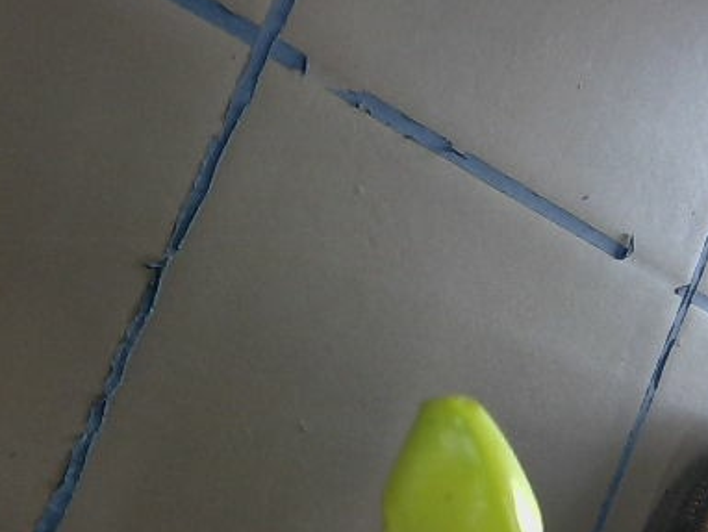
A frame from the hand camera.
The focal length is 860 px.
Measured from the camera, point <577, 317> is 55.5 cm away.
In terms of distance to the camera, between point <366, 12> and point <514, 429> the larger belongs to point <514, 429>.
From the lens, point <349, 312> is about 44.8 cm away.
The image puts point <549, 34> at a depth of 48.4 cm.
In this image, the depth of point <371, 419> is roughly 47.2 cm.
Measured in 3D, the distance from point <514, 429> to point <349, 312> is 16.1 cm.
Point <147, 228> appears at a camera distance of 37.4 cm.
